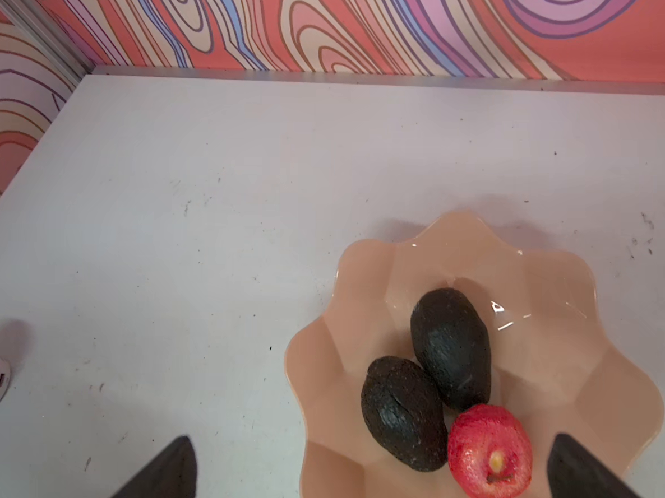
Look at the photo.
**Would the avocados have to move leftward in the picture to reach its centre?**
Yes.

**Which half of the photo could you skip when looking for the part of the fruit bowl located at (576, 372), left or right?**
Left.

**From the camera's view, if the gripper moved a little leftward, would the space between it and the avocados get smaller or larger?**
Larger.

